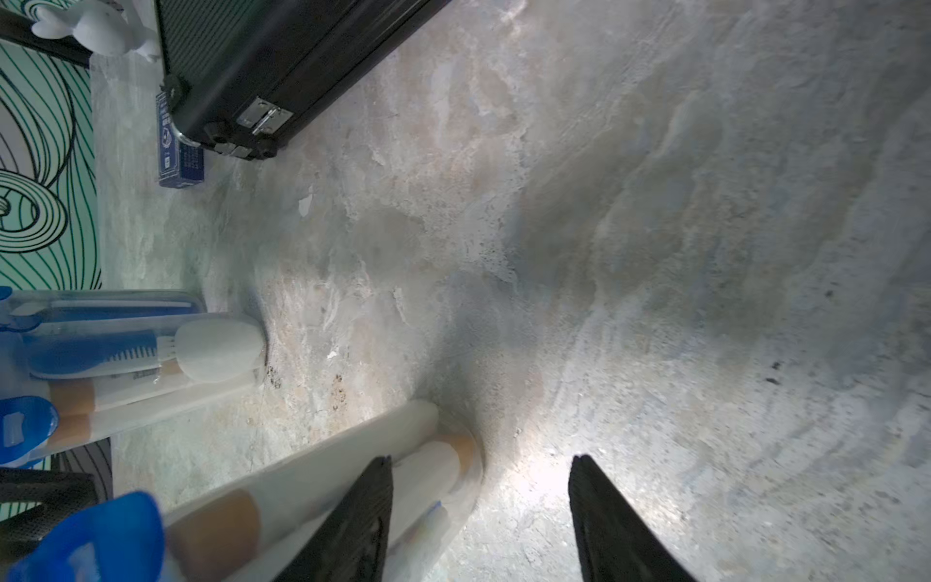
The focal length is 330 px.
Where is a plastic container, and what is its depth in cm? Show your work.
Position in the image: (98, 377)
Endpoints: (111, 319), (138, 426)
Apparent size = √((138 - 111)² + (426 - 319)²) = 110 px
True size ≈ 7.1 cm
Distance from the camera = focal length × true size / apparent size = 330 × 7.1 / 110 = 21.3 cm
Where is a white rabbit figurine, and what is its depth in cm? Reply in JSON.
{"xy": [92, 21], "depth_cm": 27.4}
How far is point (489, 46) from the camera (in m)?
0.180
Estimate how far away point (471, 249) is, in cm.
18.8
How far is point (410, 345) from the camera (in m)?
0.211
